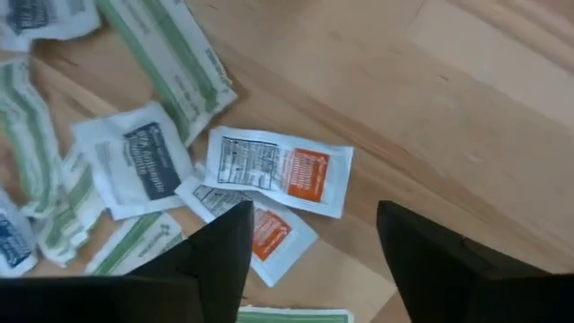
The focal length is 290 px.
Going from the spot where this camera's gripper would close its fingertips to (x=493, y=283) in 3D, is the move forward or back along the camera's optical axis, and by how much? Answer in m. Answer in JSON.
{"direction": "back", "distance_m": 0.056}

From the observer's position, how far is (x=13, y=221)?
0.567 ft

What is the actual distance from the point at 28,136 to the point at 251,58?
0.135m

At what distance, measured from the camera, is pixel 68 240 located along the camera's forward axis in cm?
16.6

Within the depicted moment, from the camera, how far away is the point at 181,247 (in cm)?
6.9

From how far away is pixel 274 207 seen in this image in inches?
5.29

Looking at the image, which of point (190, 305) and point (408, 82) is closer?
point (190, 305)

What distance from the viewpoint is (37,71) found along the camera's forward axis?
0.487ft

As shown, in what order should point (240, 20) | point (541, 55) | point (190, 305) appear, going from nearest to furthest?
1. point (190, 305)
2. point (541, 55)
3. point (240, 20)

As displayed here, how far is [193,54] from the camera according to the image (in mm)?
129

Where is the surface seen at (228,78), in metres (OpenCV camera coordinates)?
(-0.029, -0.037, 0.128)

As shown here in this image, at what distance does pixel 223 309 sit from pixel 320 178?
2.68 inches

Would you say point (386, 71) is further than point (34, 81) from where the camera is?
No

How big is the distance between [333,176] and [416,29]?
0.065 m

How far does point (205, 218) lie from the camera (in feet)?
0.470

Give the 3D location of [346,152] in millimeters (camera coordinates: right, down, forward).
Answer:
(22, -4, 122)

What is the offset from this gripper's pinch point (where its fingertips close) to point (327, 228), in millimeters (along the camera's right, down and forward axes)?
(5, 12, 22)

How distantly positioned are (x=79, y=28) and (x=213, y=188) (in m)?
0.100

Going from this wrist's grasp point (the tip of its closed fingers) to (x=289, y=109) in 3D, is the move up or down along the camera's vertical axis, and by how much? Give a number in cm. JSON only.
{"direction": "up", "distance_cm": 4.1}

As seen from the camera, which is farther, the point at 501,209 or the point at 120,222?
the point at 120,222

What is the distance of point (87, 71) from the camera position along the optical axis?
0.464ft

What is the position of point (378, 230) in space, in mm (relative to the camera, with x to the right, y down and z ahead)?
(31, 25, 105)

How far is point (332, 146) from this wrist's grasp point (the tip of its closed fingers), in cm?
2.9

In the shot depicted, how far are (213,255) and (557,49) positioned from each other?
0.127m

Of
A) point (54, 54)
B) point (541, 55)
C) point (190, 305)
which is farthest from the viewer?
point (54, 54)

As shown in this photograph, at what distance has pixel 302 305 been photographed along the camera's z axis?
14.1cm
